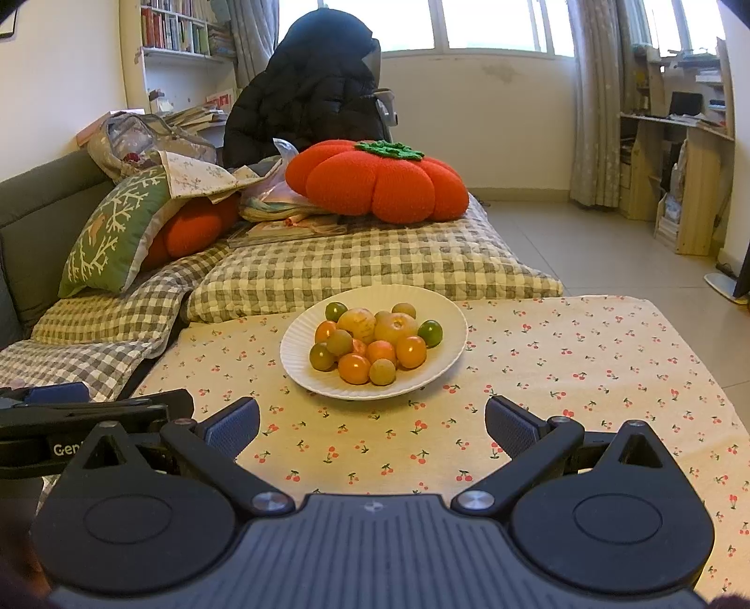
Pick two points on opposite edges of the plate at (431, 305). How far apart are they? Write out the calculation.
Real size ≈ 21.0 cm
Edge pixels: (280, 358), (467, 327)
Size in the image = √((467 − 280)² + (358 − 327)²) = 190 px
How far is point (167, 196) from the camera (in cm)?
59.1
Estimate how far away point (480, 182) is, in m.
2.220
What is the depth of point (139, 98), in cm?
109.3
